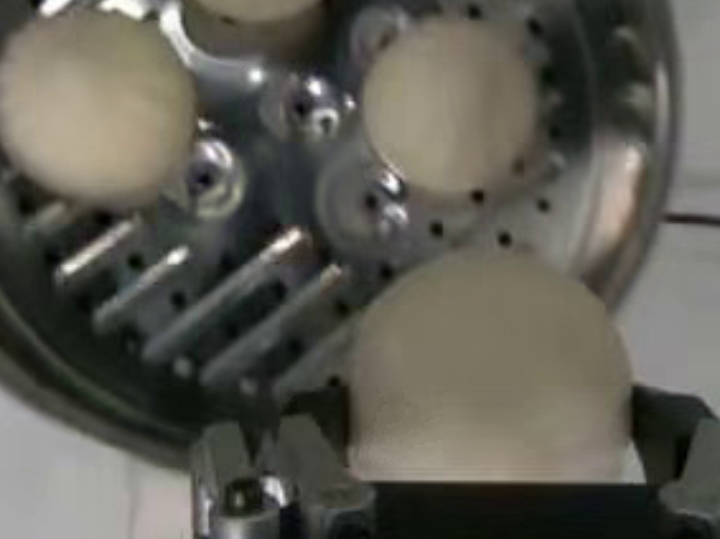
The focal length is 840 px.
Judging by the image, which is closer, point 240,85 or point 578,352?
point 578,352

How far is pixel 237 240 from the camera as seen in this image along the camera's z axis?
1.203 feet

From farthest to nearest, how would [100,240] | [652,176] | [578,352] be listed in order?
1. [100,240]
2. [652,176]
3. [578,352]

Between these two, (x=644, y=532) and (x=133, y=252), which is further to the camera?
(x=133, y=252)

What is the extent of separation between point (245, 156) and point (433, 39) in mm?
97

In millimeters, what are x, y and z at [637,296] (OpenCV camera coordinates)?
(179, 17, 525)

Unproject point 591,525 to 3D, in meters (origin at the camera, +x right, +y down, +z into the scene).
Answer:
(0.043, 0.048, 0.155)

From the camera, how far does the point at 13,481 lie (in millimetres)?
490

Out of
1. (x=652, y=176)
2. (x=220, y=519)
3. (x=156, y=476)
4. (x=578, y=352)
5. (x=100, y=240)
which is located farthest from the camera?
(x=156, y=476)

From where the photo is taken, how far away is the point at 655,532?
0.502 feet

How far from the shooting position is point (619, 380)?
230 mm

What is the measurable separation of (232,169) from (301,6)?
77mm

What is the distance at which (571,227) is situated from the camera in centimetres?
37.6

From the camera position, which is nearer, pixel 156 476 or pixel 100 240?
pixel 100 240

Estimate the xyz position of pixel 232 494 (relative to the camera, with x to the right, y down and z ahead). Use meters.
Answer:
(-0.022, 0.040, 0.157)

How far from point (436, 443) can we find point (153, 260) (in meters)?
0.181

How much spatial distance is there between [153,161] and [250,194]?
0.048 meters

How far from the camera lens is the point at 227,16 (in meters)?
0.364

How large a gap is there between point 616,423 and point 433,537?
9.3 cm

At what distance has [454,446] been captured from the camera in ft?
0.736

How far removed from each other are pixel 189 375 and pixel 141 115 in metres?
0.109

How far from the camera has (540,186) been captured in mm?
376

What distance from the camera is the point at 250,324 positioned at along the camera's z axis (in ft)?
1.195
